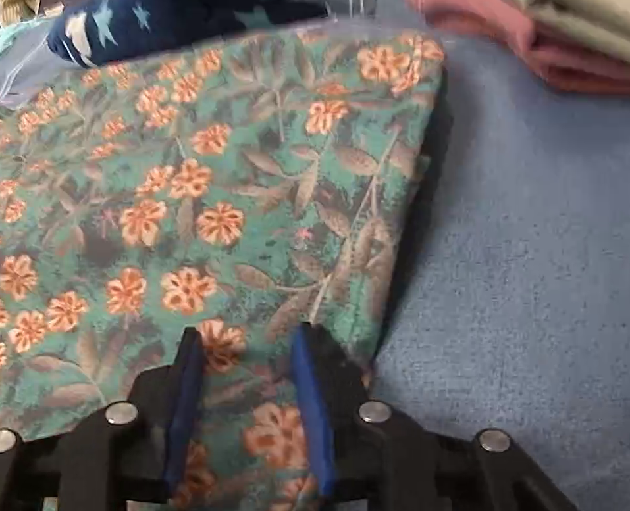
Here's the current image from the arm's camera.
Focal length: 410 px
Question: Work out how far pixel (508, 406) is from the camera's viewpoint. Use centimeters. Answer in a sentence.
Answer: The z-distance from the camera to pixel (508, 406) is 8.8 centimeters.

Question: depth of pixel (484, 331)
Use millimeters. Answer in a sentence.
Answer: Along the camera's viewing axis, pixel (484, 331) is 103 millimeters out.

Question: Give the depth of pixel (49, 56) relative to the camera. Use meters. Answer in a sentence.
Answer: The z-distance from the camera to pixel (49, 56) is 0.539 meters.

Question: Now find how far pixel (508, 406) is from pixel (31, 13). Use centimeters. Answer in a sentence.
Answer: Pixel (31, 13) and pixel (508, 406) sit about 159.6 centimeters from each other.

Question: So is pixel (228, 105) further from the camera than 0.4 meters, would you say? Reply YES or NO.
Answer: NO

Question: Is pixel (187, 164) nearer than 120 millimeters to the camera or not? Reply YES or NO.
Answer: NO

